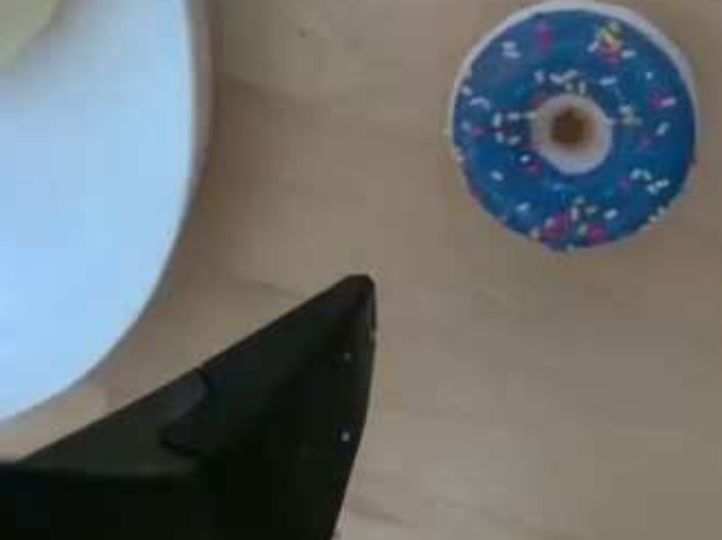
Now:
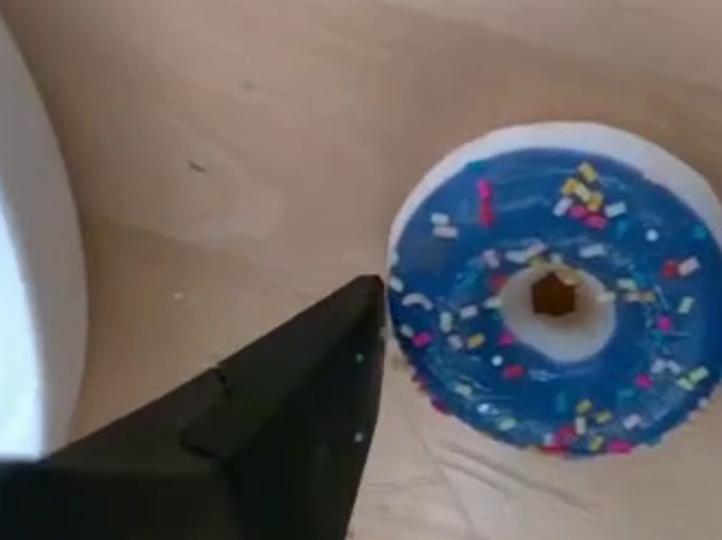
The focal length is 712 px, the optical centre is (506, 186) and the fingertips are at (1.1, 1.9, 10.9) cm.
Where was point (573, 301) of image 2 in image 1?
[582, 130]
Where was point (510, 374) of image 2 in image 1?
[531, 171]
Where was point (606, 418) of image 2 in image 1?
[593, 210]
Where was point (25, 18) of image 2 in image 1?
out of view
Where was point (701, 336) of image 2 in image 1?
[669, 153]
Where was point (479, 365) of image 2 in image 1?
[511, 160]
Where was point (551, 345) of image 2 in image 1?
[561, 160]
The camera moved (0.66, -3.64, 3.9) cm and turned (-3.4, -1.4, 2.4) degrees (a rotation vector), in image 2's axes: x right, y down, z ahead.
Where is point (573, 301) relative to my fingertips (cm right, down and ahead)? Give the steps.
In image 1: (582, 130)
Lens distortion: small
With the camera's turn undone = (582, 130) rotated by (3.4, 1.4, -2.4) degrees = (597, 83)
Shift in y = 83 - 301 = -218 px
Pixels from centre = 83 - 186 = -103 px
Depth = (focal length * move down - pixels from centre * move ahead) / shift = (712 * (-3.64) - (-103) * 3.9) / (-218) = (-2591.68 - (-401.7)) / (-218) = -2189.98 / (-218) = 10.0 cm
Right of the camera = (x - centre x) * depth / focal length = (573 - 506) * 10.0 / 712 = 0.9 cm
Down from the camera = (y - centre y) * depth / focal length = (301 - 186) * 10.0 / 712 = 1.6 cm
Offset = (right, down, depth) - fingertips = (0.9, 1.6, 10.0) - (1.1, 1.9, 10.9) = (-0.2, -0.3, -0.9) cm
Between the fingers? yes
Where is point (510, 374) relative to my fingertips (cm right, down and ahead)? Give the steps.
In image 1: (531, 171)
Lens distortion: small
With the camera's turn undone = (531, 171) rotated by (3.4, 1.4, -2.4) degrees = (547, 127)
Shift in y = 127 - 374 = -247 px
Pixels from centre = 127 - 186 = -59 px
Depth = (focal length * move down - pixels from centre * move ahead) / shift = (712 * (-3.64) - (-59) * 3.9) / (-247) = (-2591.68 - (-230.1)) / (-247) = -2361.58 / (-247) = 9.6 cm
Right of the camera = (x - centre x) * depth / focal length = (510 - 506) * 9.6 / 712 = 0.1 cm
Down from the camera = (y - centre y) * depth / focal length = (374 - 186) * 9.6 / 712 = 2.5 cm
Offset = (right, down, depth) - fingertips = (0.1, 2.5, 9.6) - (1.1, 1.9, 10.9) = (-1.0, 0.6, -1.3) cm
Between the fingers? yes
